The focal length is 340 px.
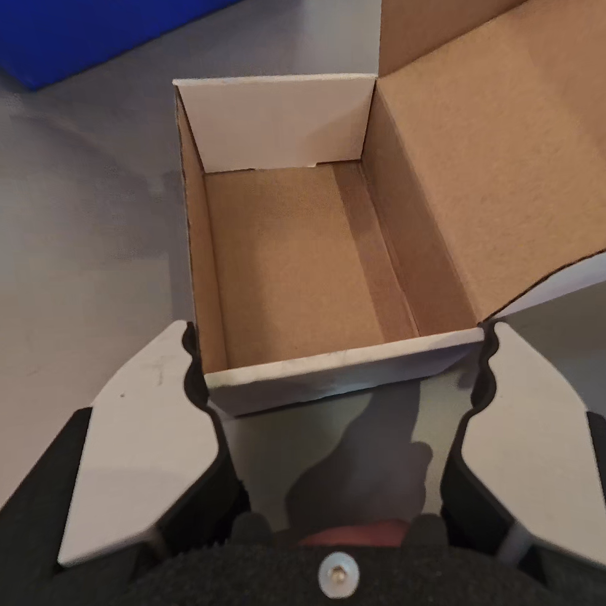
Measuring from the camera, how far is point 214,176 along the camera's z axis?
0.734 ft

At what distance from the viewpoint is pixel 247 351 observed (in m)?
0.170

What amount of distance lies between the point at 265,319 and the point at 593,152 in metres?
0.156

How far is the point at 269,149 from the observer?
0.217 metres

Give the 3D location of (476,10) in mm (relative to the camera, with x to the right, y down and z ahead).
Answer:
(83, -135, 167)

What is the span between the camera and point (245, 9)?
32.2cm

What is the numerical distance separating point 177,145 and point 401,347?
0.668 ft

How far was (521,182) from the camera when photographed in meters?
0.133

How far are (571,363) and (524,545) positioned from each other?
165 mm

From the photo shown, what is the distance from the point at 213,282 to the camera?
178 mm

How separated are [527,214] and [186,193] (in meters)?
0.142

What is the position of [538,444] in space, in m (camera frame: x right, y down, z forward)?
(0.051, 0.031, 0.065)

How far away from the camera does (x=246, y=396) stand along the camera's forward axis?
5.01 inches

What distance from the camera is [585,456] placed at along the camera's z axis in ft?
0.201

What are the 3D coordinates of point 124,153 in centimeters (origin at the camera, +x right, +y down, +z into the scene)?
(-10.8, -8.9, 23.7)

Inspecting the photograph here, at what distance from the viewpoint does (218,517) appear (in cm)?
7.1
